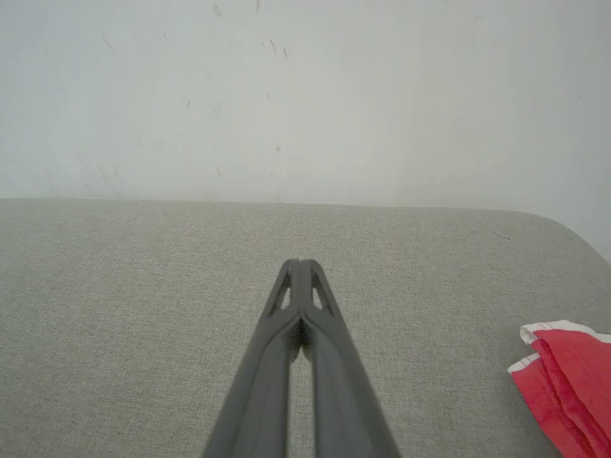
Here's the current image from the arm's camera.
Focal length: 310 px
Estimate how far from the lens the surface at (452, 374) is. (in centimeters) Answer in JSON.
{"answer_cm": 23.4}
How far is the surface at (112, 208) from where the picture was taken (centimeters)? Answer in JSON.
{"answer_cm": 48.2}
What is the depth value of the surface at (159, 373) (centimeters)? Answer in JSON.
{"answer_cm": 23.6}
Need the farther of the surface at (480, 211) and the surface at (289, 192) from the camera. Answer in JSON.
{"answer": "surface at (289, 192)"}
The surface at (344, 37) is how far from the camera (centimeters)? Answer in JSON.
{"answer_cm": 45.3}
